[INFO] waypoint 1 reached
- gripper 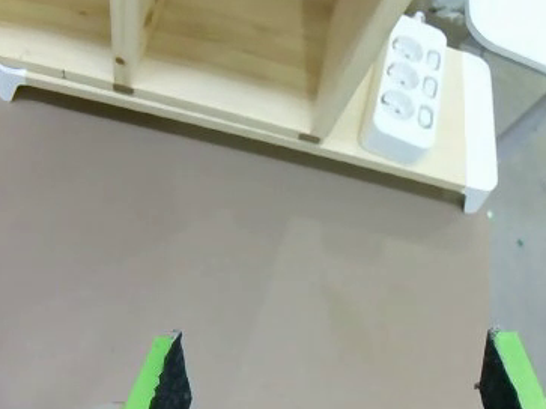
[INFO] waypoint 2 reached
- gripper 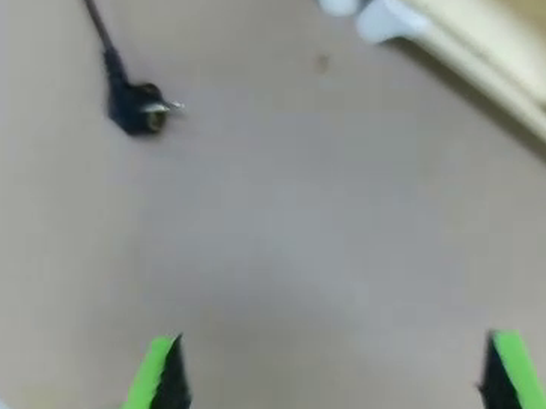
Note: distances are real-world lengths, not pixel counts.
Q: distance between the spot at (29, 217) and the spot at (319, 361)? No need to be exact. 23 cm
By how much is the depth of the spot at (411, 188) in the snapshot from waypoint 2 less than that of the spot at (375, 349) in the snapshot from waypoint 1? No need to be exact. 13 cm
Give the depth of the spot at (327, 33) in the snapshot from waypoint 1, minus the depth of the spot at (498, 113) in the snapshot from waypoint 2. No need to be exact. 17 cm
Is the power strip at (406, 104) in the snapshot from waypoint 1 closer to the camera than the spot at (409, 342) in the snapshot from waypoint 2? no
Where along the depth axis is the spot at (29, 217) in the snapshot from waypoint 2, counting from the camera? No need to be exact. 38 cm
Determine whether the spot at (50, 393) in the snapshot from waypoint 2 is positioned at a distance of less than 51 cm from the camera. yes
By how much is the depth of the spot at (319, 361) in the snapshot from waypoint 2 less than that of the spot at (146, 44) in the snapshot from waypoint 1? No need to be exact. 15 cm
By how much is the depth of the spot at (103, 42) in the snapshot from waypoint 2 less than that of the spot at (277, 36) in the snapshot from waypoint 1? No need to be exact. 16 cm
